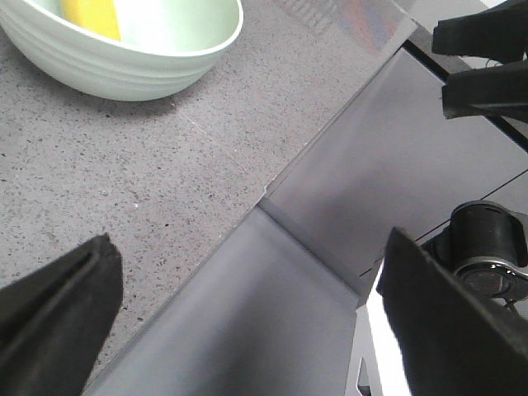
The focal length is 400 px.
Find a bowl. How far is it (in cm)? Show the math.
Location: (124, 57)
Opposite edges: (20, 50), (223, 50)
Apparent size = 223 - 20 = 203 px
True size: about 13.9 cm
Distance = focal length * true size / apparent size = 400 * 13.9 / 203 = 27.4 cm
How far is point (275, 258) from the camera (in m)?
1.373
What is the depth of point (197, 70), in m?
0.315
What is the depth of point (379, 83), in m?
0.971
